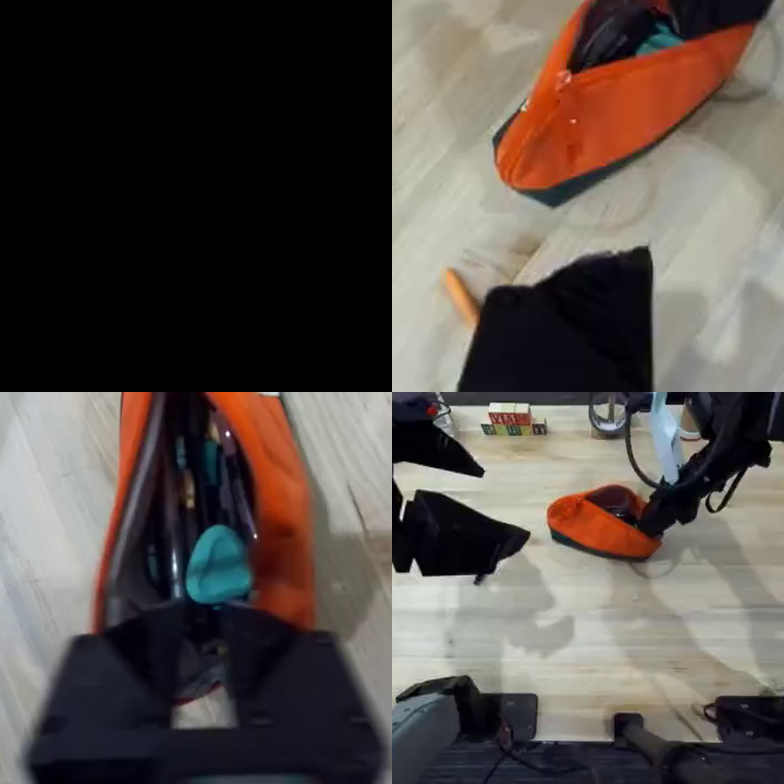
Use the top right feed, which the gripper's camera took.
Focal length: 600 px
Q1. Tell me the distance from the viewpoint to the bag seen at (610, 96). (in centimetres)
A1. 42.1 centimetres.

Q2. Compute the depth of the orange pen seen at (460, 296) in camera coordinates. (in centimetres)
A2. 46.5 centimetres.

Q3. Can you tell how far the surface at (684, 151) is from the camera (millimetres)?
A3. 500 millimetres.

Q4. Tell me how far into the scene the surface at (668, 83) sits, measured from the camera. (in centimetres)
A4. 43.4 centimetres.

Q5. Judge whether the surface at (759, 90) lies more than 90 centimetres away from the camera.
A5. Nope.

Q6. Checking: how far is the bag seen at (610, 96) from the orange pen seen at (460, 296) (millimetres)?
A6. 187 millimetres.

